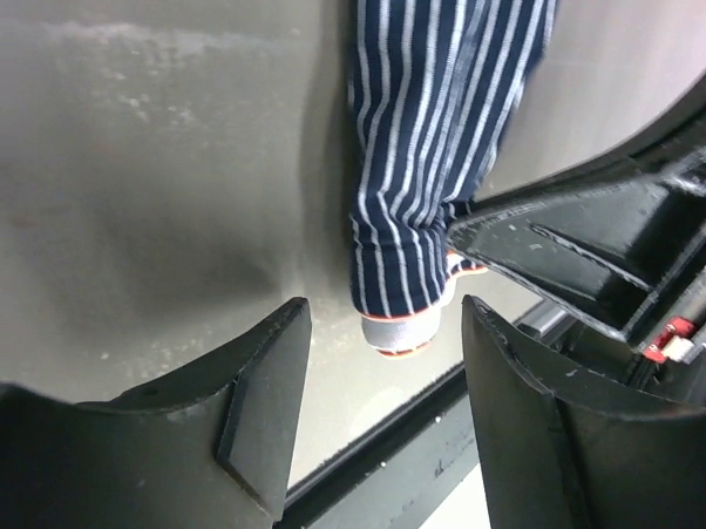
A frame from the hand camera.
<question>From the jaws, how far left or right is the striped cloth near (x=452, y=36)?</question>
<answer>right by 18 mm</answer>
